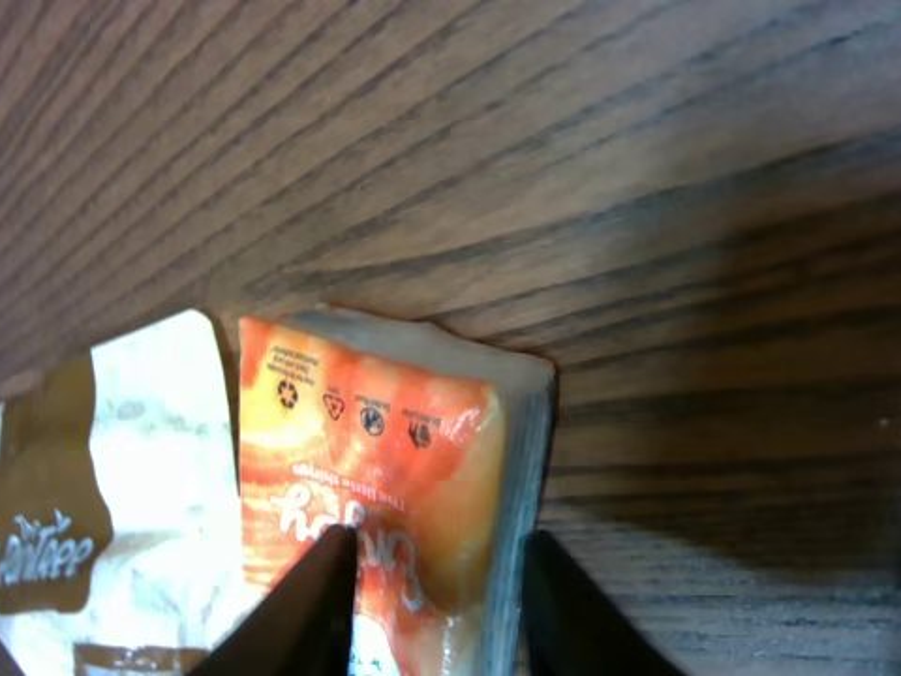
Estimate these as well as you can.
Q: If a function returns true when its first argument is nearer the camera, does `check(the beige pouch, the orange packet at (385,442))` return true?
A: no
Q: If the camera were focused on the orange packet at (385,442), would switching to the beige pouch mean focusing farther away?
A: yes
Q: Which side of the beige pouch, left or right in the camera view, faces away from the orange packet at (385,442)?
A: left
Q: From the point of view of a person staring straight into this camera, is the beige pouch toward their right or left?
A: right
